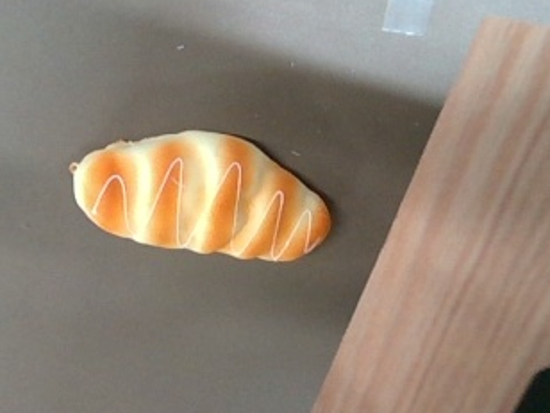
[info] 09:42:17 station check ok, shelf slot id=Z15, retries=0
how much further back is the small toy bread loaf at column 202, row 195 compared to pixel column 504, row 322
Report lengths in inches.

Around 7.1 inches.

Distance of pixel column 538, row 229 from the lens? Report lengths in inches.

Around 6.0 inches.

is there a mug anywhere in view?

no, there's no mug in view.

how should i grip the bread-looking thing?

gently, across its narrow middle

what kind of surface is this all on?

it's a plain, smooth grey-brown surface.

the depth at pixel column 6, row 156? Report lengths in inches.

Around 13.4 inches.

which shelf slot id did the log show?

Z15

